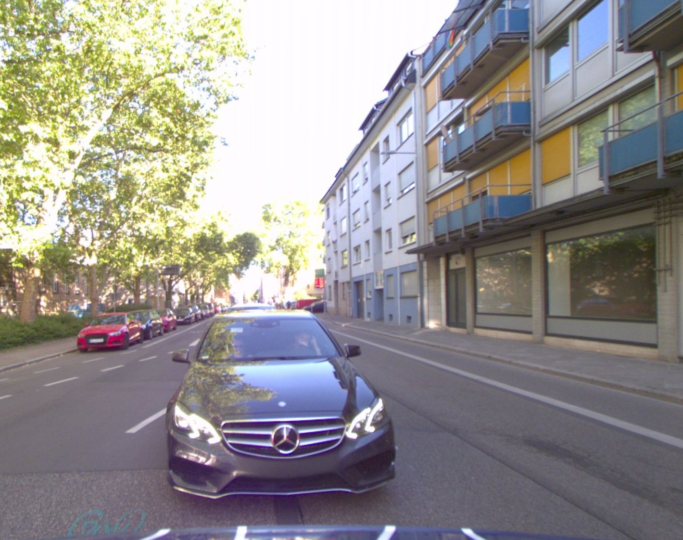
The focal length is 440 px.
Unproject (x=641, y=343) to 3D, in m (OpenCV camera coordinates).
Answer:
(6.42, 1.72, 11.47)

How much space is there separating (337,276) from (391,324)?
17.6 metres

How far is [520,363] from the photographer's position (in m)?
11.9

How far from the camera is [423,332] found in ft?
70.4

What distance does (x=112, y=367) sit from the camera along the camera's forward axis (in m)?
11.0

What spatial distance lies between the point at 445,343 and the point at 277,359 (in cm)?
1150

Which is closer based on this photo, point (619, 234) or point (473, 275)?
point (619, 234)

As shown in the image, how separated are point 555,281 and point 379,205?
18262 millimetres

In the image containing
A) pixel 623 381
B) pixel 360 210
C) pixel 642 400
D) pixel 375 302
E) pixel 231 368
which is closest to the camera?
pixel 231 368

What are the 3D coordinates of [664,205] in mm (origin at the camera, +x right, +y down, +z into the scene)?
(6326, -1231, 10897)

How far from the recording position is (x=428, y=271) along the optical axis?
22359mm

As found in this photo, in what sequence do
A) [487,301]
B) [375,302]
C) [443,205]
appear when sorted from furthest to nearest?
[375,302], [443,205], [487,301]

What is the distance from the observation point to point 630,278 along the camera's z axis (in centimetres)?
1970

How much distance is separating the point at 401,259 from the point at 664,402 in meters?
18.4

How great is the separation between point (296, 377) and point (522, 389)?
6.33m

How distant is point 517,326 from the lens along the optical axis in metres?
15.8

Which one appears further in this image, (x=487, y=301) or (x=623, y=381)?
(x=487, y=301)

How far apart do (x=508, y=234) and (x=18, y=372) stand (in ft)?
51.5

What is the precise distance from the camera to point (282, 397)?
11.7ft

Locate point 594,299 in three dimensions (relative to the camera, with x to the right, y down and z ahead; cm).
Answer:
(920, 125, 1934)

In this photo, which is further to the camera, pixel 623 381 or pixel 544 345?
pixel 544 345

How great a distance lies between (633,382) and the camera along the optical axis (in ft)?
30.6

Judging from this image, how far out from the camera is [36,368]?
11.2m
